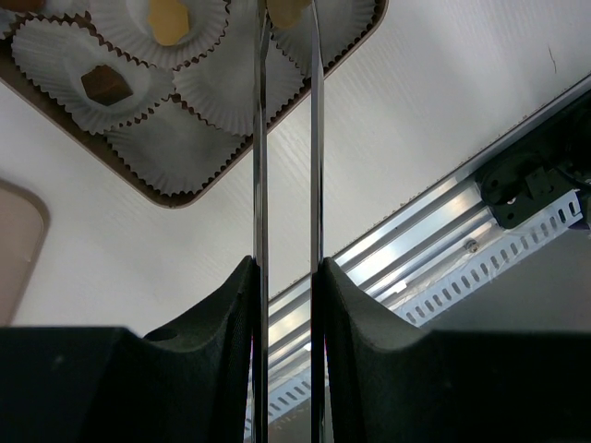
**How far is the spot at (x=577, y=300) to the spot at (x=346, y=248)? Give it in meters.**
0.285 m

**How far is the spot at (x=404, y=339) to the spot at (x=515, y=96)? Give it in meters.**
0.296 m

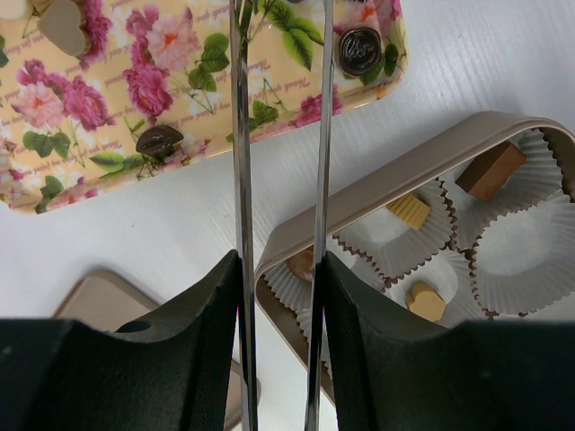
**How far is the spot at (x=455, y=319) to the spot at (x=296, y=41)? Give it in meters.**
0.213 m

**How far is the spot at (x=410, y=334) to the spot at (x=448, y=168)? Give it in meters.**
0.126 m

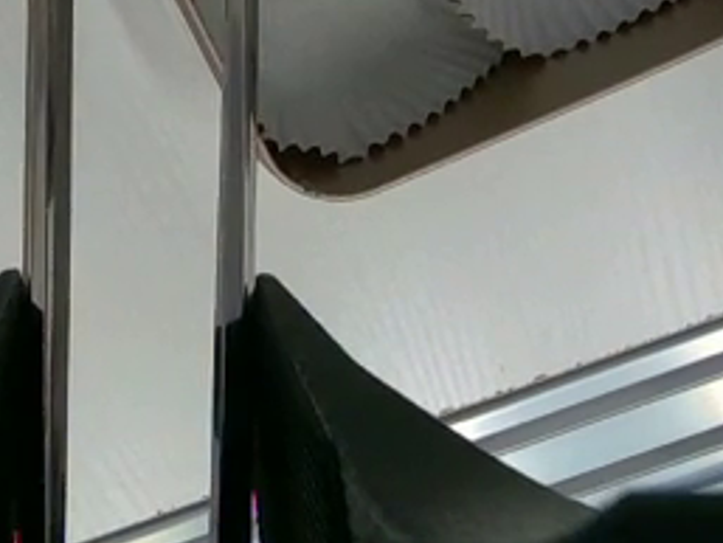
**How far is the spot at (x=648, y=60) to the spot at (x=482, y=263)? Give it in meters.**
0.096 m

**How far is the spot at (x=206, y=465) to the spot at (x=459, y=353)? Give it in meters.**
0.090 m

